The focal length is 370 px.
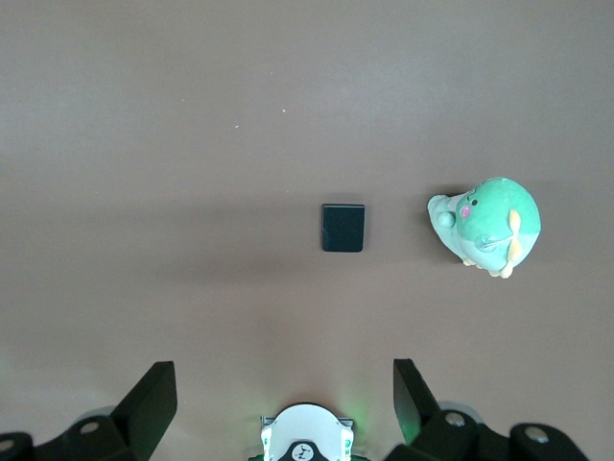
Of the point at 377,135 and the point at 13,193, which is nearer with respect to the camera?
the point at 377,135

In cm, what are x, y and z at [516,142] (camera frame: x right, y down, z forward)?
(34.2, -14.8, 60.9)

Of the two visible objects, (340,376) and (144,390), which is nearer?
(144,390)

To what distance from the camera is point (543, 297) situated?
67.0 cm

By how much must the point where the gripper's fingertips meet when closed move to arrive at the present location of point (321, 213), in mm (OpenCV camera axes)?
(33, -92, 490)

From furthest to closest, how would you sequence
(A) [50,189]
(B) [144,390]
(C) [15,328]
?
(C) [15,328] > (A) [50,189] > (B) [144,390]

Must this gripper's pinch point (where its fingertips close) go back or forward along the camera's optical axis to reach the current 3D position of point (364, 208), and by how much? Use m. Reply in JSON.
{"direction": "forward", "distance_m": 0.476}

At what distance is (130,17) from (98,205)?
1.050ft

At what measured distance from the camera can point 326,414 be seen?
741mm

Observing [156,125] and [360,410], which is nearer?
[156,125]

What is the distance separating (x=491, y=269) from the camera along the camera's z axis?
1.651ft

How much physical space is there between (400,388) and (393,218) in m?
0.527

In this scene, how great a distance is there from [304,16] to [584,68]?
1.465 ft

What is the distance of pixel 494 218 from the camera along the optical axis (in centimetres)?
46.8

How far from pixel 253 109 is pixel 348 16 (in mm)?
206

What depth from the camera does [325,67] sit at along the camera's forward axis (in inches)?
23.45

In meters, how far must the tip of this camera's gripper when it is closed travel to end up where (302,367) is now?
0.603

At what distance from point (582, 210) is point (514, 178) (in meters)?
0.133

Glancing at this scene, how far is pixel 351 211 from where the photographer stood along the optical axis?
0.640m

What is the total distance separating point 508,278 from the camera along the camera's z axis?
666 mm

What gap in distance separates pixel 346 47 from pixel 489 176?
318 mm

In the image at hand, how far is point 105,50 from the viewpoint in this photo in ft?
1.986

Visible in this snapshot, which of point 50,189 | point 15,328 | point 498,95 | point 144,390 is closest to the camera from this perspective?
point 144,390

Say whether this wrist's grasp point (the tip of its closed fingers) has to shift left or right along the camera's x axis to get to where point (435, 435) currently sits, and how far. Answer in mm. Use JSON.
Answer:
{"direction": "right", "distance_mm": 44}

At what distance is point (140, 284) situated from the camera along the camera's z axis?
2.308ft

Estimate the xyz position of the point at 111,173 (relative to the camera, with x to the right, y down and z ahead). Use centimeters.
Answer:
(-35.0, -10.4, 65.4)

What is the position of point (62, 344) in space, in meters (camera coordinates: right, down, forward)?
(-0.498, 0.227, 0.744)
